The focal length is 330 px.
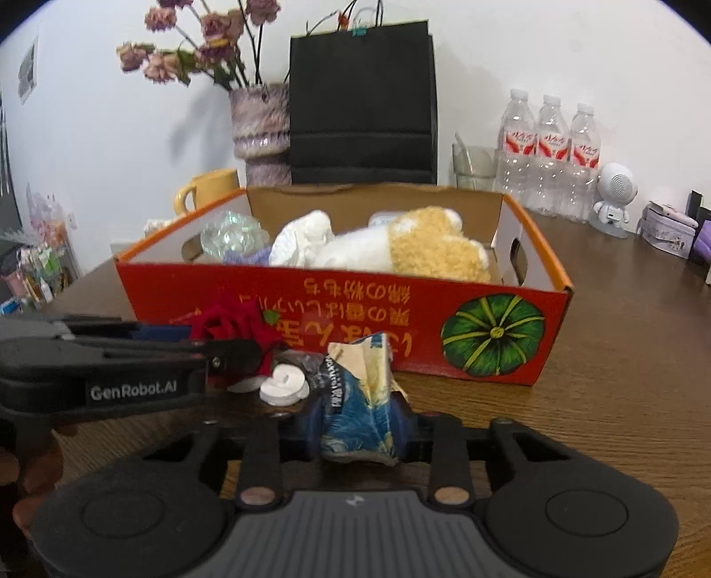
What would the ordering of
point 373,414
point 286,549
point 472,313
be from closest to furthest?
point 286,549 → point 373,414 → point 472,313

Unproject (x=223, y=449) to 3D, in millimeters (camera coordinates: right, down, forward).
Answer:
(-36, 35, 80)

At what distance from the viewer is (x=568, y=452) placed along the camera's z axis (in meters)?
0.066

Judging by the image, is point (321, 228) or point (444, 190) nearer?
point (321, 228)

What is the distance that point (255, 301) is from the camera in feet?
0.648

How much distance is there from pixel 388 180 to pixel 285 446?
0.507m

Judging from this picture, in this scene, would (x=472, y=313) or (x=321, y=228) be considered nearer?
(x=472, y=313)

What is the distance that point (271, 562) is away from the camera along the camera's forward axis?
39 millimetres

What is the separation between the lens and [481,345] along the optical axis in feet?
0.584

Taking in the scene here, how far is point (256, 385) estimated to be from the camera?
196 mm

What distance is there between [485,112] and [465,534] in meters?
0.646

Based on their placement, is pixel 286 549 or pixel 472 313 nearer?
pixel 286 549

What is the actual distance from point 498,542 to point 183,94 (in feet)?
3.259

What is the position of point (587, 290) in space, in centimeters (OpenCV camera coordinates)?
(24.7, -3.2, 29.2)

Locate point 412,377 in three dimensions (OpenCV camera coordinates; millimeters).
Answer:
(35, 36, 203)

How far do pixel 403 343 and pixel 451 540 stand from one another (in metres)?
0.150

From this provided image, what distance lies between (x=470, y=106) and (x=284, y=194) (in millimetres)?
394

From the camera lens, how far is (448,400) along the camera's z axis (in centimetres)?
18.7

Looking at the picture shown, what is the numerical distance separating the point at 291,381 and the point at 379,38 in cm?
52.7

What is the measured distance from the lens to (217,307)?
0.188m

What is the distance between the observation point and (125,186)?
0.871 metres

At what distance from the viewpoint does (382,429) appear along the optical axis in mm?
127

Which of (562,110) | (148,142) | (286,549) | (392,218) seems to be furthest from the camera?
(148,142)
